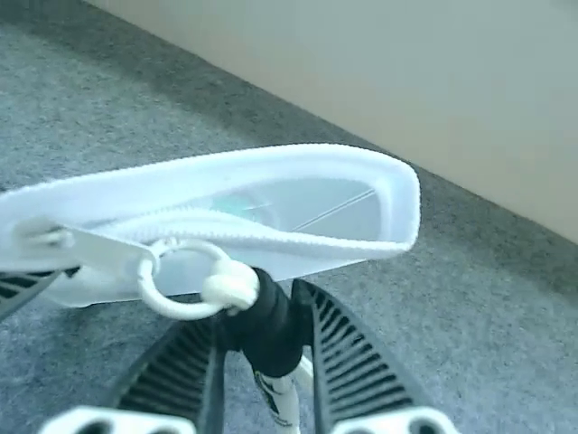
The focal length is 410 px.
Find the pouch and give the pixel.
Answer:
(298,202)

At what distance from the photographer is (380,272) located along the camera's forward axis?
0.335 m

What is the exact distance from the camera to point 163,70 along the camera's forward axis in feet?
1.475

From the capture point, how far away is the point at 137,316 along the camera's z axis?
0.258m

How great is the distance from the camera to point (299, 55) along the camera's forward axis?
1.517ft

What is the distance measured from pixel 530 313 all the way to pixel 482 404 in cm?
11.2

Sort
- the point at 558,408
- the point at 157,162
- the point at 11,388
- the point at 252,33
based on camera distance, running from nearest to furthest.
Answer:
1. the point at 11,388
2. the point at 558,408
3. the point at 157,162
4. the point at 252,33

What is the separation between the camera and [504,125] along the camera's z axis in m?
0.433

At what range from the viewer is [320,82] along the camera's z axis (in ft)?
1.553

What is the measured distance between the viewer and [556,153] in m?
0.431

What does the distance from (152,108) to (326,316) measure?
0.354 metres

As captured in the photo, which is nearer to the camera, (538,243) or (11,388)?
(11,388)

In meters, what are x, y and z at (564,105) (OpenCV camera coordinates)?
(0.261, -0.110, 0.402)

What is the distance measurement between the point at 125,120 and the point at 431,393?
0.342m

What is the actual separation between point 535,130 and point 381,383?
0.427 meters

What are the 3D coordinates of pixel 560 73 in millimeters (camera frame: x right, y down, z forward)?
(248, -136, 387)

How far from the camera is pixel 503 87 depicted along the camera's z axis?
411 mm

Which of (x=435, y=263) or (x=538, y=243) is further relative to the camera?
(x=538, y=243)
